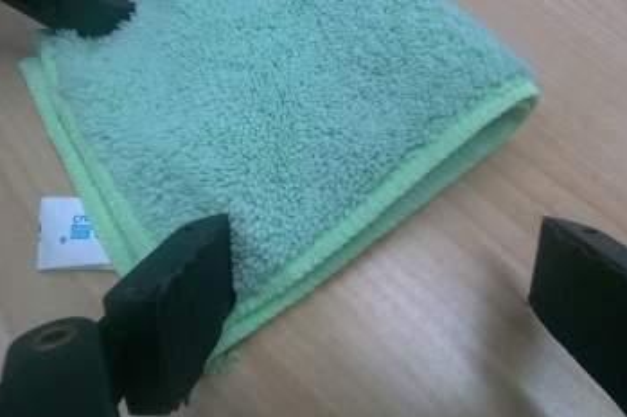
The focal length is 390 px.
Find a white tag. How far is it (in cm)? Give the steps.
Position in the image: (69, 234)
Endpoints: (74, 198), (74, 268)
Size in the image = 268 − 198 = 70 px
Physical size ≈ 1.9 cm
Depth = focal length × physical size / size in the image = 390 × 1.9 / 70 = 10.6 cm
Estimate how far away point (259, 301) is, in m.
0.087
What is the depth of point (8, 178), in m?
0.120
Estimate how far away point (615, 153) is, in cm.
12.9
